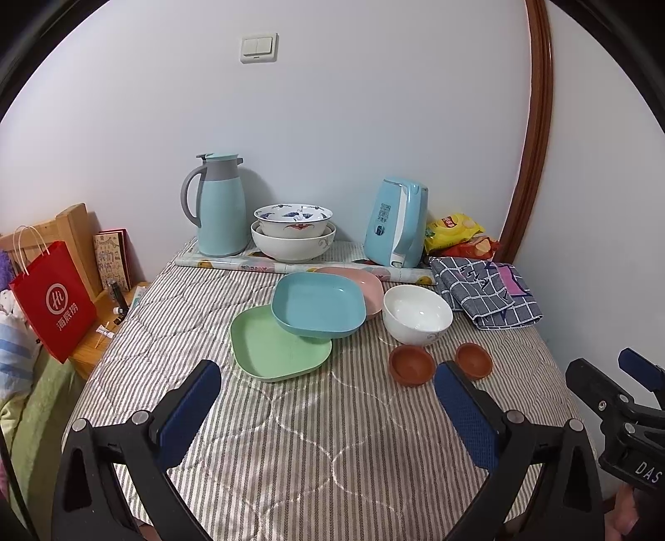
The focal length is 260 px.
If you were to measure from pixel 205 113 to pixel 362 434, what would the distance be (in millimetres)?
753

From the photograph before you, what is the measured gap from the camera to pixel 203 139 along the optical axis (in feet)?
1.718

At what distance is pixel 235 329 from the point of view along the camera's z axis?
373mm

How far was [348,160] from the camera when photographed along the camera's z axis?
1.921 ft

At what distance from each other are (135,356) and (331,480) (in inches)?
13.62

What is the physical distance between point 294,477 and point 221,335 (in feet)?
0.819

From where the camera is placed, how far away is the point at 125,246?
2.163 ft

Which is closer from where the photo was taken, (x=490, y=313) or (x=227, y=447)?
(x=227, y=447)

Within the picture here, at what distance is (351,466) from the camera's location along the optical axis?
0.798 feet

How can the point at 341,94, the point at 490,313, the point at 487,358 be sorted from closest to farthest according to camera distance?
the point at 487,358 → the point at 490,313 → the point at 341,94

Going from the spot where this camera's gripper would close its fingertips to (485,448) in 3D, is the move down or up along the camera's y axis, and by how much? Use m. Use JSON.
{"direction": "down", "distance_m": 0.018}

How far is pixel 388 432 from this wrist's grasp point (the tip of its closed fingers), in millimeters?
222

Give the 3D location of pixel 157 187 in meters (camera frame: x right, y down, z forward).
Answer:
(-0.497, -0.297, 0.579)

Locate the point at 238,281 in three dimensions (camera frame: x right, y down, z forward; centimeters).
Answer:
(-18.7, -1.6, 50.8)

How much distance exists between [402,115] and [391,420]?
2.149 ft

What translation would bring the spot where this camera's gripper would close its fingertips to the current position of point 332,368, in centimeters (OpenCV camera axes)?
(0.6, 8.0, 23.0)

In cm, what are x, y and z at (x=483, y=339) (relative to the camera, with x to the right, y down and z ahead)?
(30.0, 9.8, 42.5)

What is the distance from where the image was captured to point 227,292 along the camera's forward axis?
0.477 metres

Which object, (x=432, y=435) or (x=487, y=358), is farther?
(x=487, y=358)

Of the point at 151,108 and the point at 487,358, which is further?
the point at 151,108

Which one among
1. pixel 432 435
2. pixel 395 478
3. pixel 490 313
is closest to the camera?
pixel 395 478

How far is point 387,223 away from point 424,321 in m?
0.232

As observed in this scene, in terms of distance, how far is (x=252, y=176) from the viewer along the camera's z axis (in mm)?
594

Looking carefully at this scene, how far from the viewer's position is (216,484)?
20.2 centimetres

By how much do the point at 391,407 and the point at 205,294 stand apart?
0.389 meters

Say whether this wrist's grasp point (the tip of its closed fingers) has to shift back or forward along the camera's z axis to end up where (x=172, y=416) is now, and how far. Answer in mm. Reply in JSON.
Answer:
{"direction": "back", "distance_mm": 65}

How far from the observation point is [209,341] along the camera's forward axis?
374 millimetres
